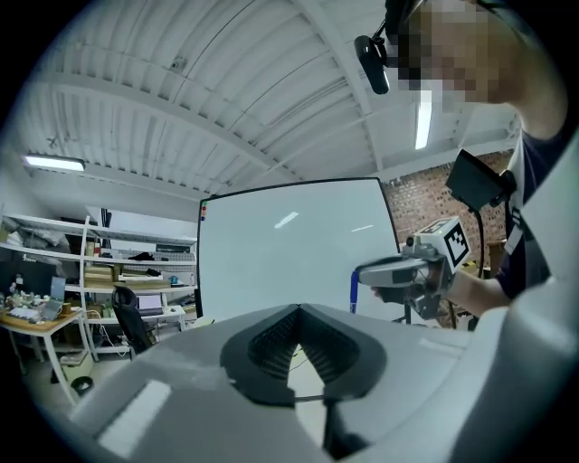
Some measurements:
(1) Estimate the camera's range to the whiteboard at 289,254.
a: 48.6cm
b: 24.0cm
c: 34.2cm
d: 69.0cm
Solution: d: 69.0cm
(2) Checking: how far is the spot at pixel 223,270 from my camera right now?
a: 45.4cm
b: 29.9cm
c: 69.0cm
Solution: c: 69.0cm
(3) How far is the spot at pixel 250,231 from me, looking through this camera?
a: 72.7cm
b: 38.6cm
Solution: a: 72.7cm
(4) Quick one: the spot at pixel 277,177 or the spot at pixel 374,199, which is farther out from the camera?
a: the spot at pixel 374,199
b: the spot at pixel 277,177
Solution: b: the spot at pixel 277,177
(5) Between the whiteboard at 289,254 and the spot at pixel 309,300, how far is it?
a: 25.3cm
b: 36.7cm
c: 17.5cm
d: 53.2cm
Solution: a: 25.3cm
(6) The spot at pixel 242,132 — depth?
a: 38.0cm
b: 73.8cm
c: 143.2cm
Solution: c: 143.2cm
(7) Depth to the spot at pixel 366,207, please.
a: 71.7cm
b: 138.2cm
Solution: a: 71.7cm
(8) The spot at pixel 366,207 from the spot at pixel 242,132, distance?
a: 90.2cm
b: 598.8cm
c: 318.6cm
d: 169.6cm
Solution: d: 169.6cm
